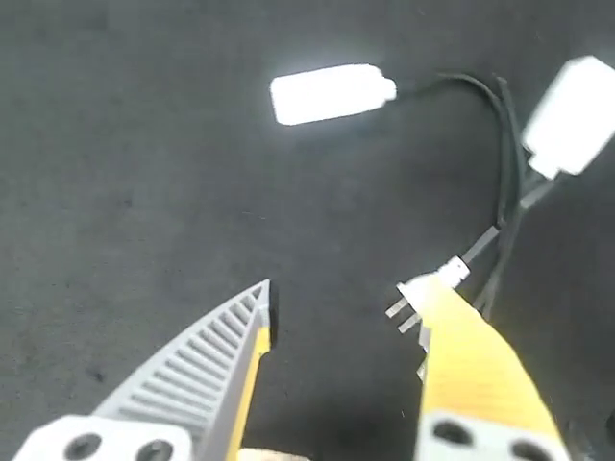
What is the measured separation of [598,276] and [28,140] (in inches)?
12.90

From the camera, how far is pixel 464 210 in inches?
9.70

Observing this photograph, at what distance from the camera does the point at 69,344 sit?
0.831 feet

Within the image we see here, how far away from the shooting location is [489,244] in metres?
0.251

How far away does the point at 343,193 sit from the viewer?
0.241 m

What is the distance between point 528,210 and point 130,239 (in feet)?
0.732

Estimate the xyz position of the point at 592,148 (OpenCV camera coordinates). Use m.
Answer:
(0.151, -0.039, 0.224)

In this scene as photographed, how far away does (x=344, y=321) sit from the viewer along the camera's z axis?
0.844 ft

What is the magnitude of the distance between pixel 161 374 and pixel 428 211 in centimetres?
19.0

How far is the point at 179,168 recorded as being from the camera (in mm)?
235

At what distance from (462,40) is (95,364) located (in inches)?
10.66

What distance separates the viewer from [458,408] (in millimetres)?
82

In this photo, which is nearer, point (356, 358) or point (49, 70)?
point (49, 70)

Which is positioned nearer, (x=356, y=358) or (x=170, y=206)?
(x=170, y=206)

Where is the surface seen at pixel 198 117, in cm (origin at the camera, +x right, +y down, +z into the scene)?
(-5.2, -5.6, 22.9)

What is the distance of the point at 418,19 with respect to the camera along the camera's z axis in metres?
0.224

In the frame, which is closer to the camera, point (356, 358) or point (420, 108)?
point (420, 108)

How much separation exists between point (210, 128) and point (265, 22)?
0.196 ft

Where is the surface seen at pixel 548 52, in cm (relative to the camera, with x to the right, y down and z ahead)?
(13.2, -9.1, 23.0)

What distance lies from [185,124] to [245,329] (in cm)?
15.5

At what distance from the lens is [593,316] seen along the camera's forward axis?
0.264 metres
